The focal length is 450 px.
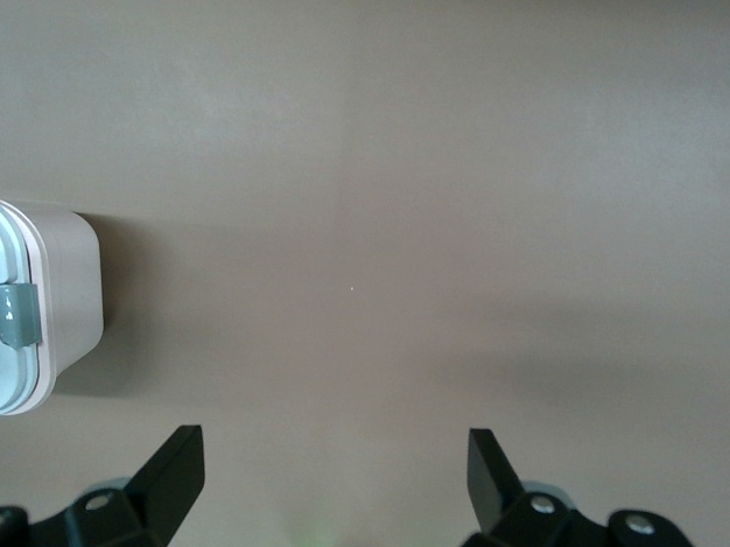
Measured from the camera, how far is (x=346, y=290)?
59.3 centimetres

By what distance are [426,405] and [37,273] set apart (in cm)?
48.0

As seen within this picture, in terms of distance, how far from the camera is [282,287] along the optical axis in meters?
0.596

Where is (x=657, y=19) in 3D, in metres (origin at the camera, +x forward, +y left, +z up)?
(0.512, -0.336, 0.292)

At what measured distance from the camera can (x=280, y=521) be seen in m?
0.668

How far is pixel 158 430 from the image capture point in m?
0.648

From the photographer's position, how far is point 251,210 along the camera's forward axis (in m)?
0.578

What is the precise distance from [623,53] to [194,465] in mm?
607

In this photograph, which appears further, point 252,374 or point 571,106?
point 252,374

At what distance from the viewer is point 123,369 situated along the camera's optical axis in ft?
2.070

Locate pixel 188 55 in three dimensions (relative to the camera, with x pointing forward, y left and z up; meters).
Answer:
(0.545, 0.213, 0.264)

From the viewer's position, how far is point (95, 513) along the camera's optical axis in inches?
4.19

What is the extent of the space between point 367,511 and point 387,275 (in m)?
0.355

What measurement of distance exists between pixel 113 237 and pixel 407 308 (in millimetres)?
397

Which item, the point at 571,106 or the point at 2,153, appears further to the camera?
the point at 2,153

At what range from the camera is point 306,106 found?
1.804 ft

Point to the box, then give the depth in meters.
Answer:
(46,310), 0.459 meters

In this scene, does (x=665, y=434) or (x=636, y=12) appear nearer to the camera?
(x=636, y=12)
